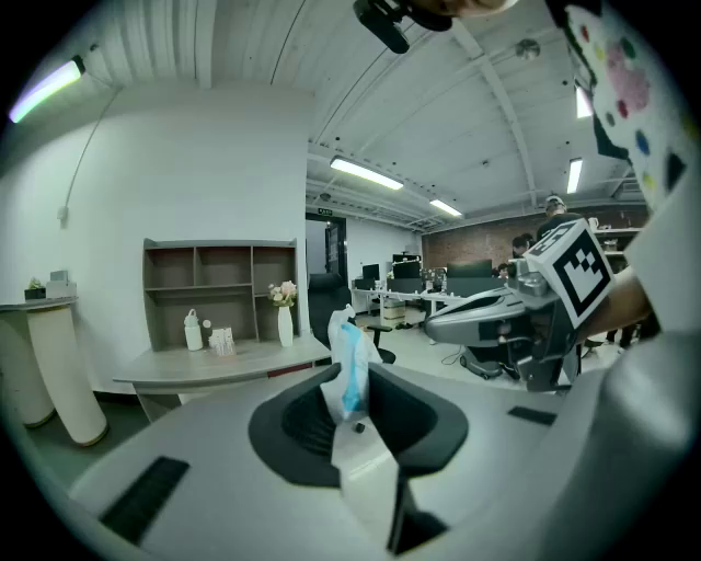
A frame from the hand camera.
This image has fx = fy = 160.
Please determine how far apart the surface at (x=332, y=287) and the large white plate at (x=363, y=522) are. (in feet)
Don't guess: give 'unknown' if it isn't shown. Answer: unknown
